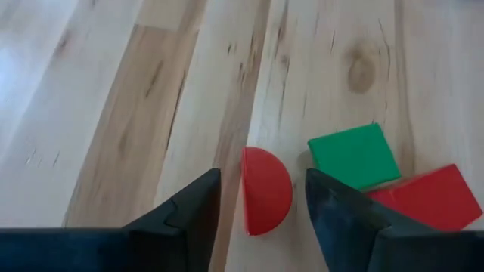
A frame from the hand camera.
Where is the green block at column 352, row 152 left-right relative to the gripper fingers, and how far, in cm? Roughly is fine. 4cm to the right, more or less.
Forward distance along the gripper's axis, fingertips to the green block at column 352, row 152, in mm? Close to 14mm.
